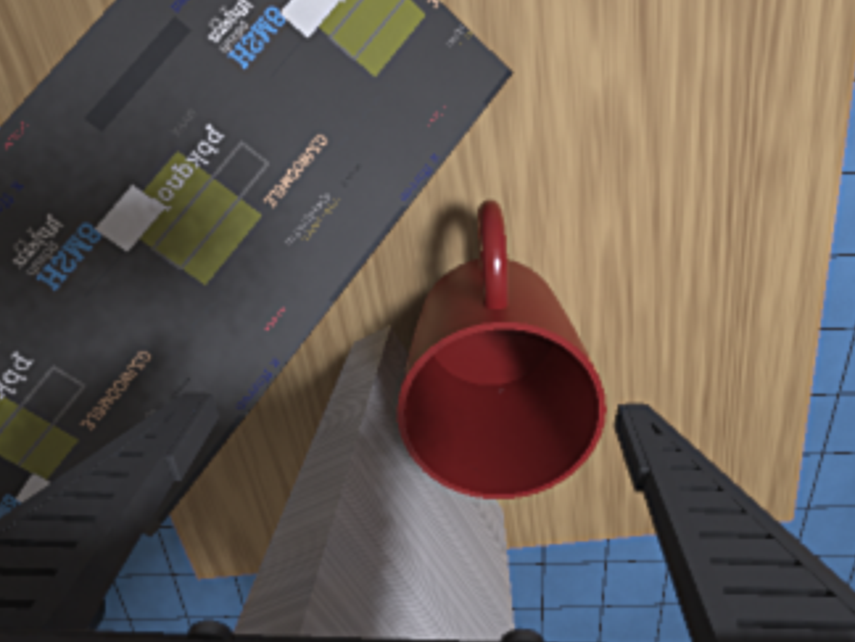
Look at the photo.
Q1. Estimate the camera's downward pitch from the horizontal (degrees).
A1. about 66°

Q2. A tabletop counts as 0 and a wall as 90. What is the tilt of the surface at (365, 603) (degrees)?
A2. about 90°

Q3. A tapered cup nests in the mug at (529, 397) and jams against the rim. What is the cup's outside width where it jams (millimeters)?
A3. about 77 millimetres

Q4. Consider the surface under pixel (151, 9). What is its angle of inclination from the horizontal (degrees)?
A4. about 25°

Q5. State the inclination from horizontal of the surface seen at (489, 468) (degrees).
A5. about 89°

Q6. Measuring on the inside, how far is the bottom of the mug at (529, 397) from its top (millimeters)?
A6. about 86 millimetres

